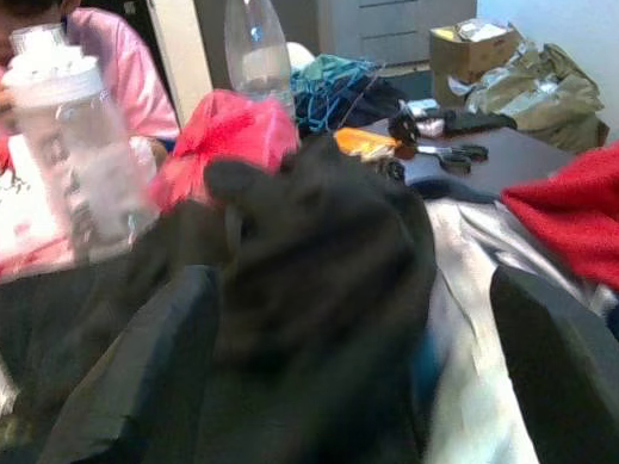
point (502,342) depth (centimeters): 10.2
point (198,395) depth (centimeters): 9.2
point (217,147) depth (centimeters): 47.3
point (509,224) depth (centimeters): 42.7
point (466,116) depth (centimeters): 77.8
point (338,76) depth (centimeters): 133.3
